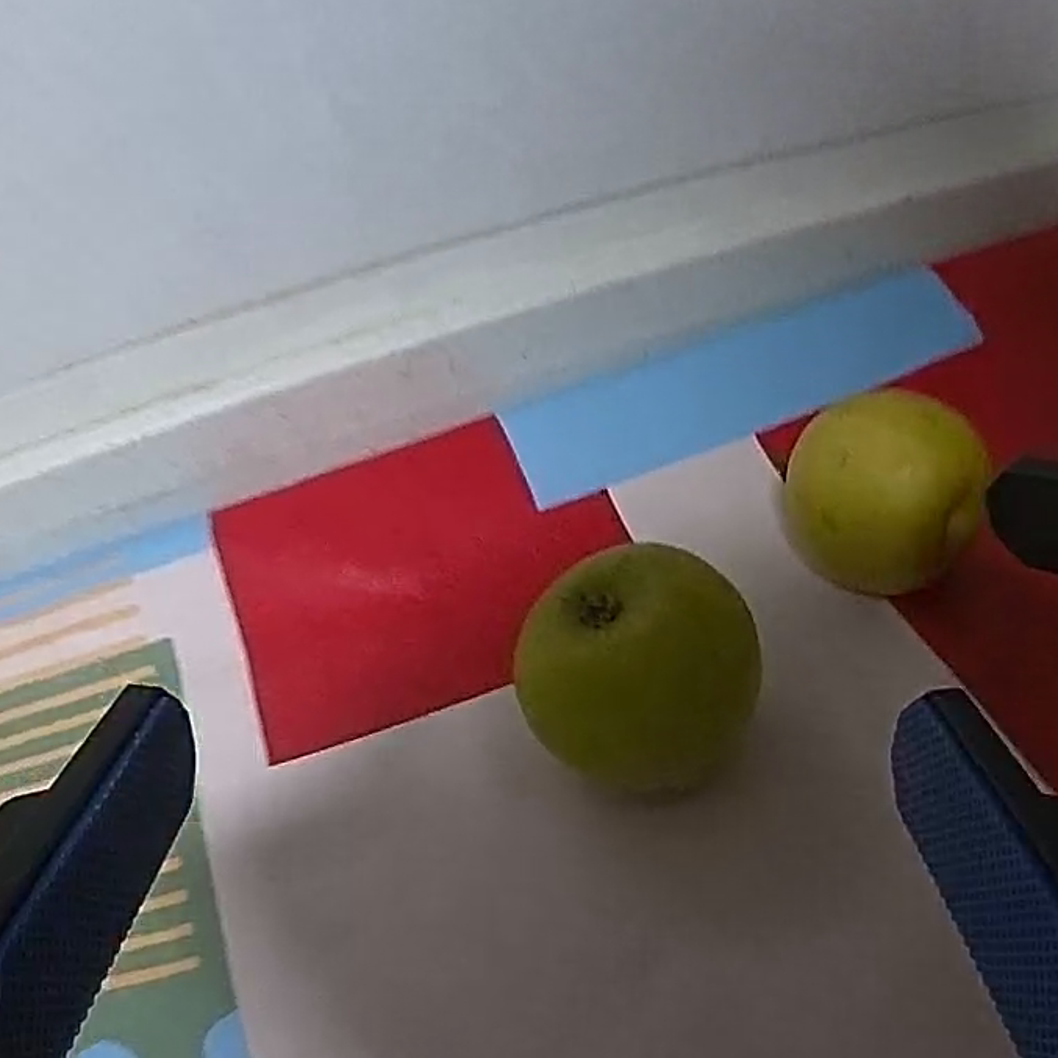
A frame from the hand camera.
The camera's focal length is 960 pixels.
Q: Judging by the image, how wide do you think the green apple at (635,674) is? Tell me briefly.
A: Around 4.8 cm across.
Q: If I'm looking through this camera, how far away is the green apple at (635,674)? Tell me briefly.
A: Approximately 17.1 cm.
